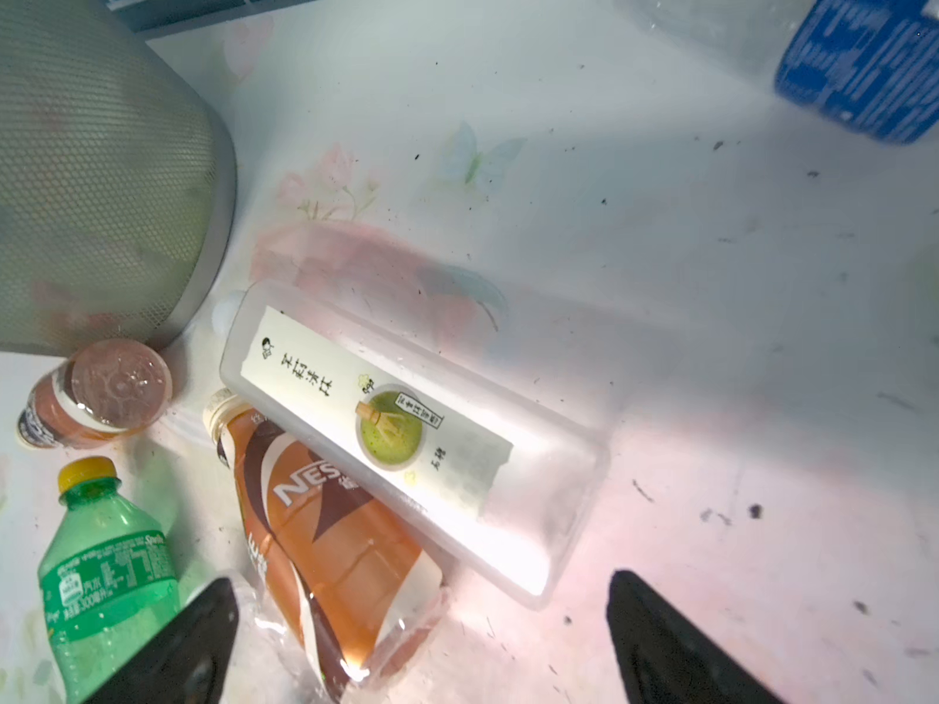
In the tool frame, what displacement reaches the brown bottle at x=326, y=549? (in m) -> 0.03 m to the left; 0.04 m down; 0.04 m forward
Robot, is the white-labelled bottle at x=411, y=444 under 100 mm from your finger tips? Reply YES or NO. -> YES
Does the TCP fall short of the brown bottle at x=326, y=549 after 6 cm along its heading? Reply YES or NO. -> NO
